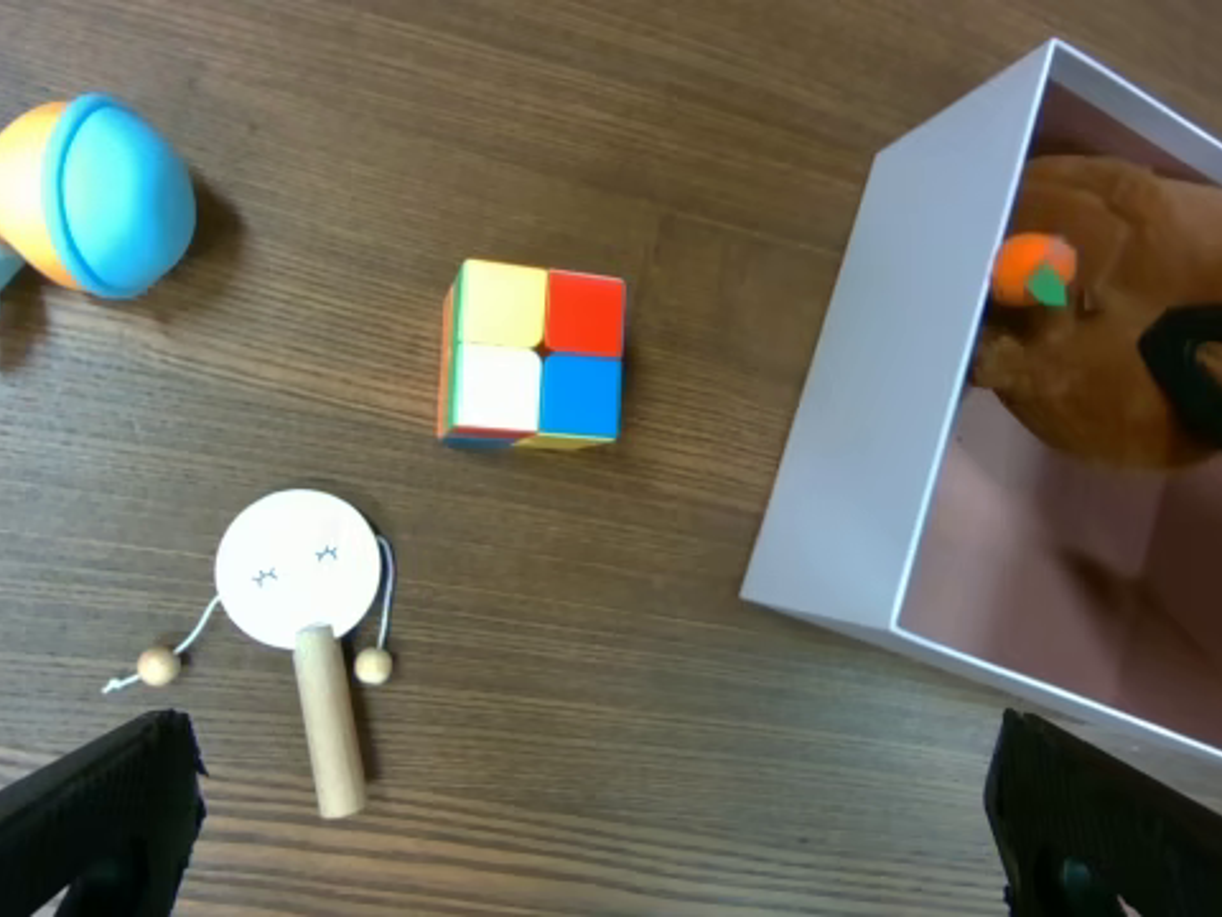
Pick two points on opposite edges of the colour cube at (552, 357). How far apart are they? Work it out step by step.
Actual size ≈ 5.2 cm
Edges: (444, 352), (619, 361)
Apparent size = √((619 - 444)² + (361 - 352)²) = 175 px
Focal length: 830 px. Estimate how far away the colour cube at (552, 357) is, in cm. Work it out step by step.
Depth = focal length × actual size / apparent size = 830 × 5.2 / 175 = 24.7 cm
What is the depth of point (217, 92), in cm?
27.1
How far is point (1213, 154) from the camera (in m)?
0.28
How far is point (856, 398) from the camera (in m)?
0.29
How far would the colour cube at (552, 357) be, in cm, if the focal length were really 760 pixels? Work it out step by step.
Depth = focal length × actual size / apparent size = 760 × 5.2 / 175 = 22.6 cm
